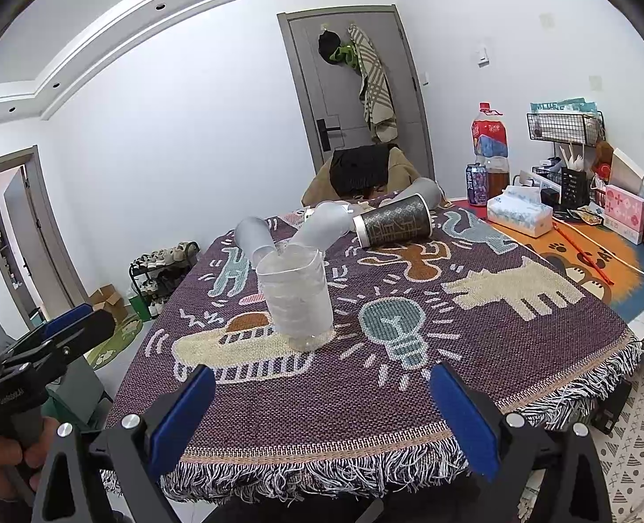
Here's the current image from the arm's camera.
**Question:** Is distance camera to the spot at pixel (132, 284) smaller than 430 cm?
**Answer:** yes

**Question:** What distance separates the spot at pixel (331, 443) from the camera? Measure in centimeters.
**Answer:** Around 18.6 cm.

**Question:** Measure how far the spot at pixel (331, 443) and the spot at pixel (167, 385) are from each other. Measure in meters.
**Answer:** The distance is about 0.228 m.

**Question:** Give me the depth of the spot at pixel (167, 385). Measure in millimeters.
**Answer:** The depth is 280 mm.

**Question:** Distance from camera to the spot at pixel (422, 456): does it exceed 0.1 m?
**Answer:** yes

